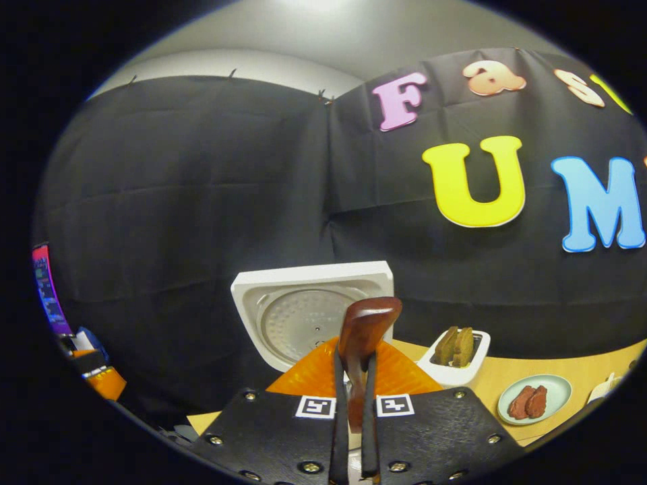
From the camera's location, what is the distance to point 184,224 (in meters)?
0.780

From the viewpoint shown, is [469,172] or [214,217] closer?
[469,172]

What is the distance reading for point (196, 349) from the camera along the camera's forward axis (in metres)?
0.736

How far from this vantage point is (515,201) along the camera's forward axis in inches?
16.43

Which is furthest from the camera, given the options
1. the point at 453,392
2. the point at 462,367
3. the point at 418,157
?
the point at 418,157

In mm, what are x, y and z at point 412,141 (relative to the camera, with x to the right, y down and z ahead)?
(315, -432, 675)

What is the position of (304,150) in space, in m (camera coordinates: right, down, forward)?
(-0.121, -0.580, 1.112)

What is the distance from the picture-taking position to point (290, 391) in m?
0.073

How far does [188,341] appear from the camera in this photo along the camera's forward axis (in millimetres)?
728

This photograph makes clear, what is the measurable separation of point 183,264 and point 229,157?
57.1 centimetres

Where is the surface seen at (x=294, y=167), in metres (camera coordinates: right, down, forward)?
(-0.166, -0.456, 1.099)

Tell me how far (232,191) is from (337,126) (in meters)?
0.659

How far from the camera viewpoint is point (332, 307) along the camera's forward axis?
309 mm

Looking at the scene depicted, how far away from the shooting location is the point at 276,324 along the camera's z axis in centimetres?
32.4

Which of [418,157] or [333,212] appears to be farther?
[333,212]

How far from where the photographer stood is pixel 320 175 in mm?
1091

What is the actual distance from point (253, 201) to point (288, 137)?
0.467 metres

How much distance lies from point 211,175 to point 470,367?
1126mm

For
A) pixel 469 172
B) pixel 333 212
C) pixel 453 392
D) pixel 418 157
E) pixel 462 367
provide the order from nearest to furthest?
pixel 453 392, pixel 462 367, pixel 469 172, pixel 418 157, pixel 333 212

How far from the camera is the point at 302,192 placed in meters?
1.107

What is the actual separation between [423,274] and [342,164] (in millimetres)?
679

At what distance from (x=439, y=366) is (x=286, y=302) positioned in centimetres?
31.5

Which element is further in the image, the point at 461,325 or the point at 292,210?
the point at 292,210
